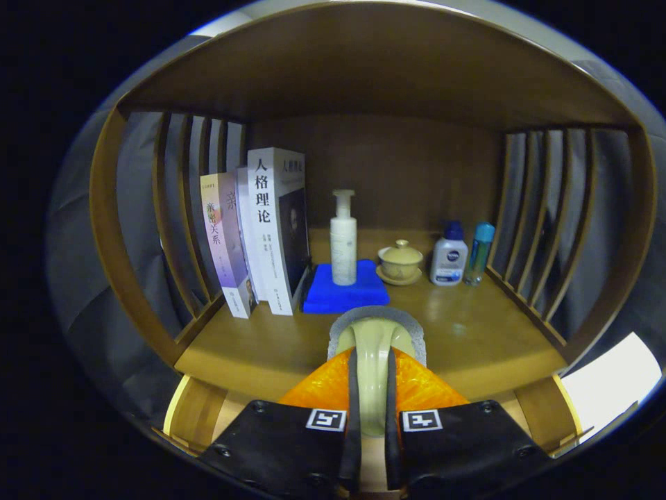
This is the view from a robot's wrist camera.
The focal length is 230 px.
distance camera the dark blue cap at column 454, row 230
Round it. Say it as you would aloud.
thirty-four centimetres
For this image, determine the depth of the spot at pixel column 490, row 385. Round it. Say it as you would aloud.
sixteen centimetres
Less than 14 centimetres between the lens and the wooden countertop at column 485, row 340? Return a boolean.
false
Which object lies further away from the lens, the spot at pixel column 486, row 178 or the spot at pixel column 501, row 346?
the spot at pixel column 486, row 178
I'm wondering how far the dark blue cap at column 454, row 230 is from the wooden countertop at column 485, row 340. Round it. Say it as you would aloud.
twenty-one centimetres
